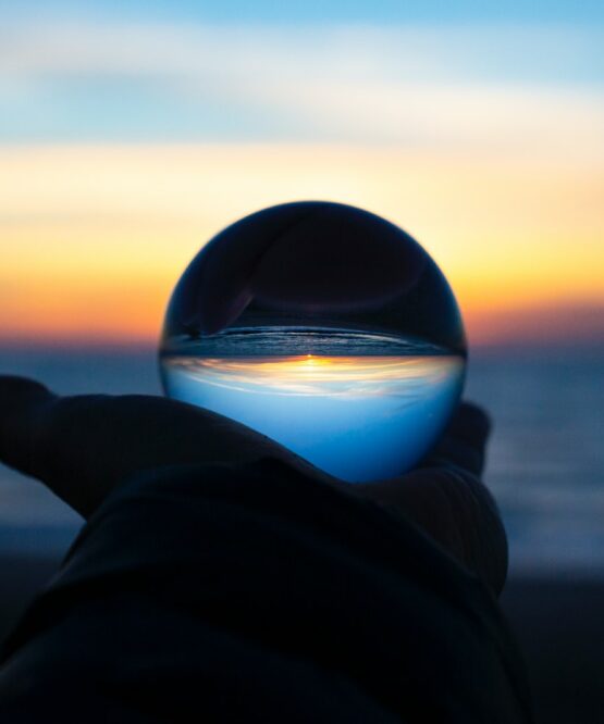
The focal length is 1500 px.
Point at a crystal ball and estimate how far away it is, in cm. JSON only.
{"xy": [319, 338], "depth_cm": 38.0}
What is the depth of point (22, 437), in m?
0.315
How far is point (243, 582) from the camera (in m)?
0.214
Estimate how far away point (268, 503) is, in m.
0.222
